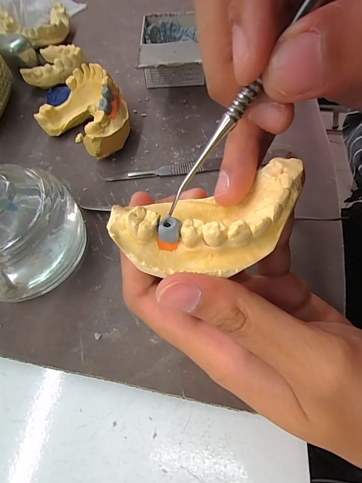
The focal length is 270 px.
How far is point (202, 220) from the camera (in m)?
0.081
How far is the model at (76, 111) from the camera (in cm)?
20.7
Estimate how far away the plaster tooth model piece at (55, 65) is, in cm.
25.6
